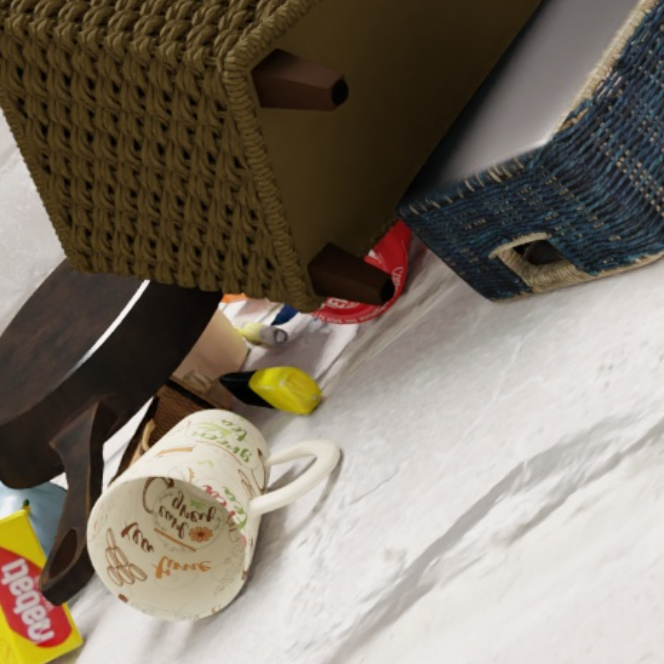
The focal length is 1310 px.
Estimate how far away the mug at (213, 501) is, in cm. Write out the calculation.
Opposite edges: (258, 428), (124, 603)
Real span parallel to the image plane ≈ 11.2 cm
Span in pixels = √((258 - 124)² + (603 - 428)²) = 220 px
Depth = focal length · real span / span in pixels = 1310 · 11.2 / 220 = 66.7 cm
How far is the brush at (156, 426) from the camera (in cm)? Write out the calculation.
Opposite edges: (113, 476), (230, 401)
Real span parallel to the image plane ≈ 9.4 cm
Span in pixels = √((230 - 113)² + (476 - 401)²) = 139 px
Depth = focal length · real span / span in pixels = 1310 · 9.4 / 139 = 88.6 cm
